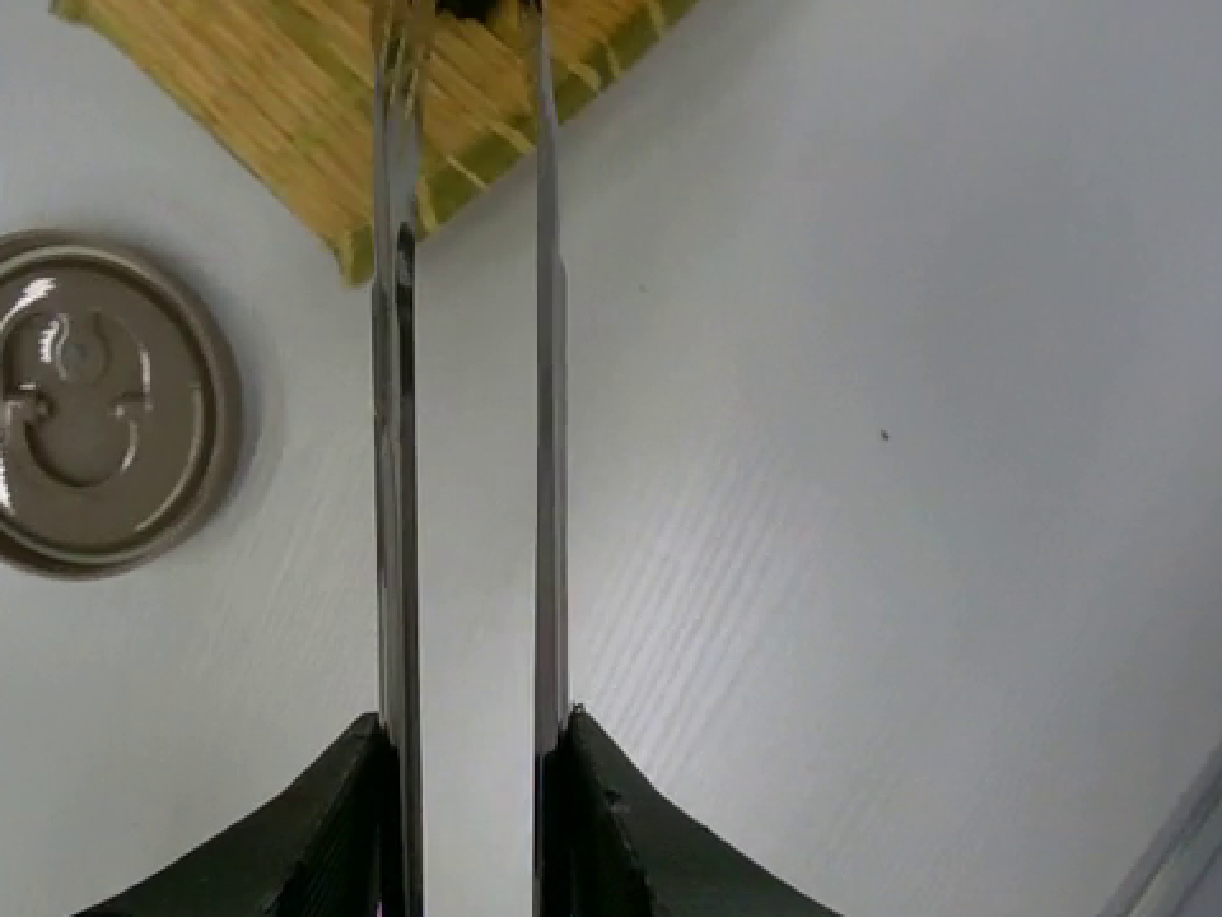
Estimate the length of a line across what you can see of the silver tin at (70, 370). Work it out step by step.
Physical size ≈ 11.5 cm
Opposite edges: (70, 238), (70, 574)
Size in pixels = 574 - 238 = 336 px
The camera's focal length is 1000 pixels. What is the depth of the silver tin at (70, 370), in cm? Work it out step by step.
Distance from the camera = focal length · physical size / size in pixels = 1000 · 11.5 / 336 = 34.2 cm
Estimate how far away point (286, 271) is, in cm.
33.4
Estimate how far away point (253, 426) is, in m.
0.346
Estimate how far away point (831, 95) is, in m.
0.307
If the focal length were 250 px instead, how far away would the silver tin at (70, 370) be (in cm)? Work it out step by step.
Distance from the camera = focal length · physical size / size in pixels = 250 · 11.5 / 336 = 8.6 cm
